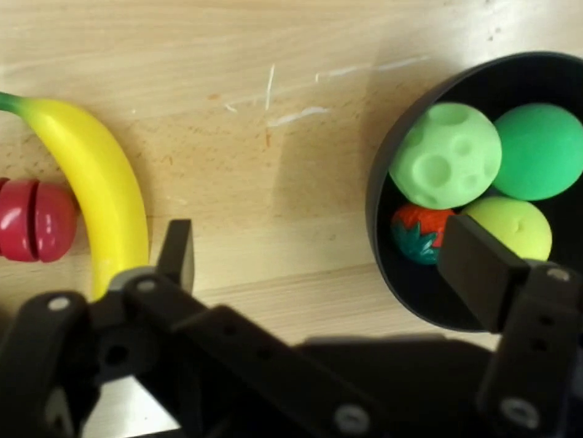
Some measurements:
(1) For this image, determine the depth of the green ball at (540, 152). Give it in centimeters.
Solution: From where the picture was taken, the green ball at (540, 152) is about 28.1 centimetres away.
(2) Work out how far the cratered pale-green ball at (445, 155) is from the green ball at (540, 152). Give it in centimeters.
Solution: Measured in 3D, the distance from the cratered pale-green ball at (445, 155) to the green ball at (540, 152) is 6.1 centimetres.
(3) The strawberry at (419, 232) is it farther from camera than the yellow banana at (104, 183)? Answer yes or no.
Solution: Yes
(4) Give the depth of the cratered pale-green ball at (445, 155) relative to the camera. Give it in centimeters.
Solution: The cratered pale-green ball at (445, 155) appears at a camera distance of 26.6 centimetres.
(5) depth of the yellow-green fruit at (513, 226)
Give it in centimeters.
Solution: In camera coordinates, the yellow-green fruit at (513, 226) has a depth of 29.6 centimetres.
(6) What's the distance to pixel (166, 312) from the camera position? Give it in centimeters.
Solution: The camera sees pixel (166, 312) at a depth of 9.8 centimetres.
(7) Which one is closer up, pixel (575, 225) or pixel (70, 65)?
Solution: Of pixel (575, 225) and pixel (70, 65), the lower depth value goes to pixel (70, 65).
(8) depth from camera for pixel (442, 211)
Give it in centimeters.
Solution: Looking through the camera, pixel (442, 211) is about 30.1 centimetres away.
